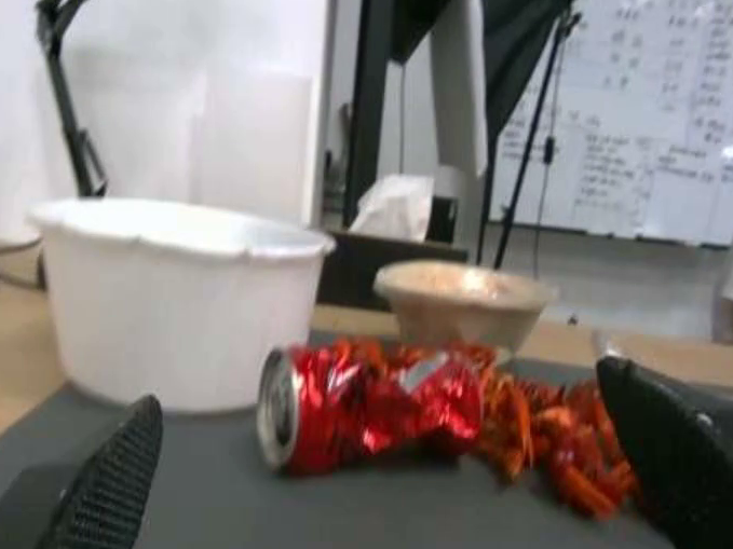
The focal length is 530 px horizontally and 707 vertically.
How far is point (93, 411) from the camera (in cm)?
33.6
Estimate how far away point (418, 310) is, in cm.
45.5
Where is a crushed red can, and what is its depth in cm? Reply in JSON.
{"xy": [334, 409], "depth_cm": 28.9}
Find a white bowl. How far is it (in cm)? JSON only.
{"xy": [176, 296], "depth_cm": 31.4}
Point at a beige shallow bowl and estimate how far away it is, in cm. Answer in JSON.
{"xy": [442, 301], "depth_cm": 43.8}
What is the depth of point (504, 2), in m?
1.246
